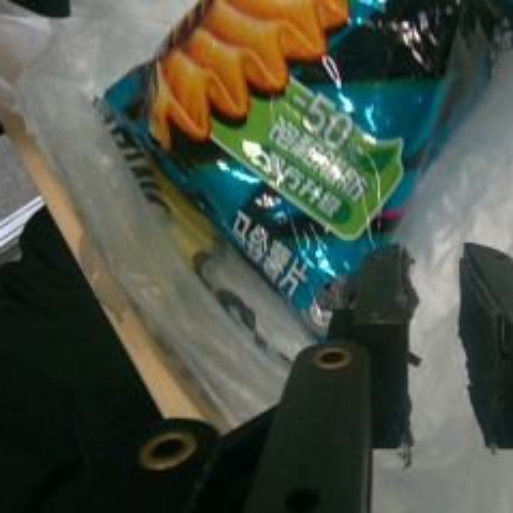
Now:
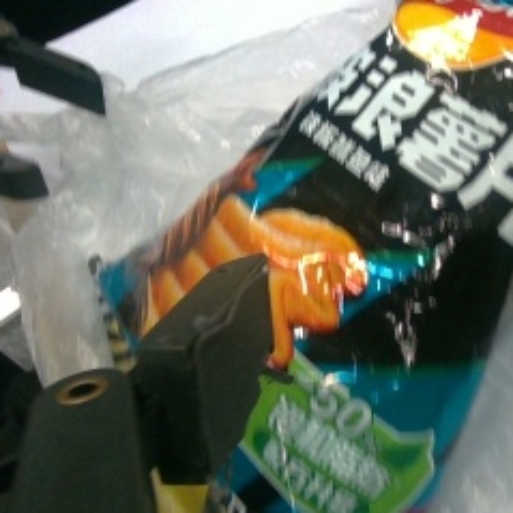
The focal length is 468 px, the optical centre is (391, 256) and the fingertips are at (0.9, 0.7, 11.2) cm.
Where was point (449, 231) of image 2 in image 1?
out of view
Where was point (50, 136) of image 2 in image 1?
out of view
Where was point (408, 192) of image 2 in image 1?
out of view
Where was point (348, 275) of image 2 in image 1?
[332, 13]
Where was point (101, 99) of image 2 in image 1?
out of view
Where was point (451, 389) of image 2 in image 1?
[419, 100]
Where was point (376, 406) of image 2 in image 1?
[357, 118]
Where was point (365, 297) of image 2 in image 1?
[347, 27]
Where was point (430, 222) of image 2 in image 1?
out of view
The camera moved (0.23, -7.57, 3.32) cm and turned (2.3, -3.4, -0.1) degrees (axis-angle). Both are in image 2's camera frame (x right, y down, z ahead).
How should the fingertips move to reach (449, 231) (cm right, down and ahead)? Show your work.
Same point in image 1: out of view, so can't triangulate
Depth ≈ 11.7 cm
Right of the camera = (x - centre x) * depth / focal length = (449 - 391) * 11.7 / 468 = 1.4 cm
Down from the camera = (y - centre y) * depth / focal length = (231 - 256) * 11.7 / 468 = -0.6 cm
From the fingertips = (right, down, depth) - fingertips = (1.4, -0.6, 11.7) - (0.9, 0.7, 11.2) = (0.5, -1.3, 0.5) cm
Between the fingers? maybe
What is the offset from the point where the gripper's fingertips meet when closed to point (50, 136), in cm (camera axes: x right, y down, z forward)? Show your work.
Same point in image 1: out of view, so can't triangulate
Depth ≈ 24.9 cm
Right of the camera ≈ -18.4 cm
Down from the camera ≈ -6.5 cm
From the fingertips = (right, down, depth) - fingertips = (-18.4, -6.5, 24.9) - (0.9, 0.7, 11.2) = (-19.3, -7.2, 13.7) cm
Between the fingers? no
